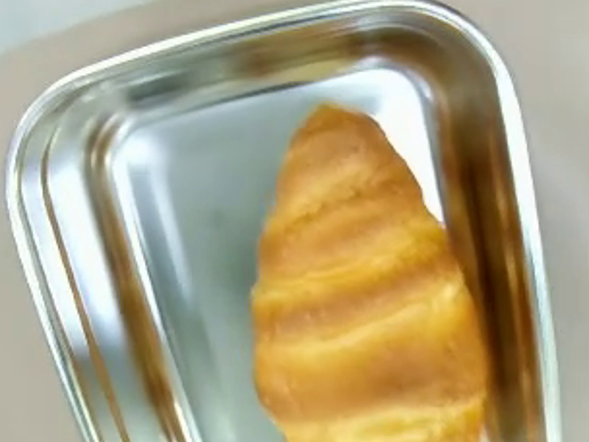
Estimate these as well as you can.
The point at (498,274) to the point at (535,419), how far? Report lengths in cm. Reply in plain English.
Answer: The straight-line distance between the point at (498,274) and the point at (535,419) is 4.3 centimeters.
Determine the distance from the point at (281,338) to the point at (221,185). Report lengths in cm. Reply in plain English.
Answer: The Euclidean distance from the point at (281,338) to the point at (221,185) measures 6.1 centimeters.
How far back from the lens is the point at (498,274)? Report lengths in cm. Reply in plain English.
Answer: Relative to the camera, the point at (498,274) sits at a depth of 19.6 centimeters.
what is distance of the point at (557,94) to the camera
Report lengths in cm. Reply in plain English.
Answer: The z-distance from the camera to the point at (557,94) is 21.0 centimeters.
